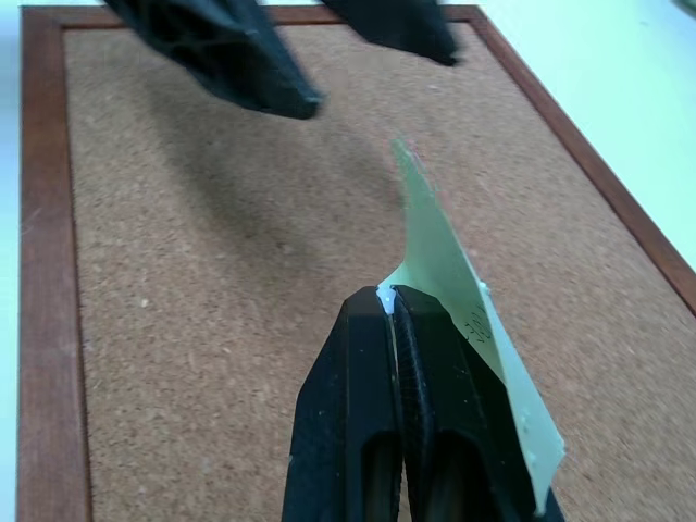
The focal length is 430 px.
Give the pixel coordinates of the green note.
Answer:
(451,273)

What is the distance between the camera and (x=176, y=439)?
13.5 cm

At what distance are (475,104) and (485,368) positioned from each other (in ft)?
0.74

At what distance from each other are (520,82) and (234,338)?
9.71 inches

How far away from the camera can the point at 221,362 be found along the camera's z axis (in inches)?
5.92

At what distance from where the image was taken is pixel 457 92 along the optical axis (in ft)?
0.85

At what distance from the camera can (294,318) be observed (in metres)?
0.16

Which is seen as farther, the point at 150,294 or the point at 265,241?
the point at 265,241

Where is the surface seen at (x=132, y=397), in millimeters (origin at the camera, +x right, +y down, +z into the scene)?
(-69, 45, 139)

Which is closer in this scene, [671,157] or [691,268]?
[691,268]

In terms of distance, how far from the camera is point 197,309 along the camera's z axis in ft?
0.52

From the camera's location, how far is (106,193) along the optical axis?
17.7 centimetres

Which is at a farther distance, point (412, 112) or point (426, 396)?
point (412, 112)

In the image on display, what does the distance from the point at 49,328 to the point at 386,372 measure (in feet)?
0.43

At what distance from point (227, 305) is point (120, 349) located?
1.55 inches

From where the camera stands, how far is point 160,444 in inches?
5.27

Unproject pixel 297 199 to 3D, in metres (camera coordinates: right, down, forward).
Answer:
(-0.020, -0.028, 0.194)

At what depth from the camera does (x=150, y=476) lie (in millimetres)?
129
